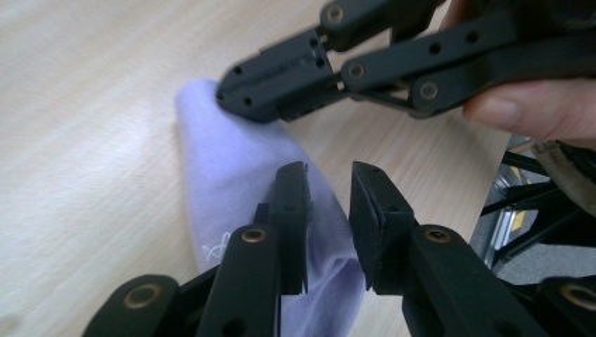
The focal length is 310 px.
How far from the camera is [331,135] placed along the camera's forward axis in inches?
6.21

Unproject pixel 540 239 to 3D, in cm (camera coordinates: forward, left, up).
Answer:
(108.9, -87.1, -25.5)

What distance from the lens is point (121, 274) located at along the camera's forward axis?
106 millimetres

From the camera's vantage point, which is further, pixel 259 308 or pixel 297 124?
pixel 297 124

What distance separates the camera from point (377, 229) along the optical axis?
7.3cm

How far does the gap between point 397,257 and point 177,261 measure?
82mm

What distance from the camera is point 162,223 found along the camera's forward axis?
0.377 feet

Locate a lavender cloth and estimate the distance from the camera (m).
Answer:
[239, 162], 0.090 m

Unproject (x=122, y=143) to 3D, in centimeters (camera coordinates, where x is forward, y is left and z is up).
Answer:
(11.4, 6.6, 0.9)

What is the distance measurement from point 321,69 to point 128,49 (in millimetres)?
82

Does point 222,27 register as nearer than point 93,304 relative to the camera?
No

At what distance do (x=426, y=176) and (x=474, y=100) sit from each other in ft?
0.327

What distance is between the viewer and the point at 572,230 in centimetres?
100.1

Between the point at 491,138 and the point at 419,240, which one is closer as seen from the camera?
the point at 419,240

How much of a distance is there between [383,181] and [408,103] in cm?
2.9

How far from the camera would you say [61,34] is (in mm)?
113

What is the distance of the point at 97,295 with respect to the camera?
102 millimetres

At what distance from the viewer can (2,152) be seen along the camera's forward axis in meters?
0.098
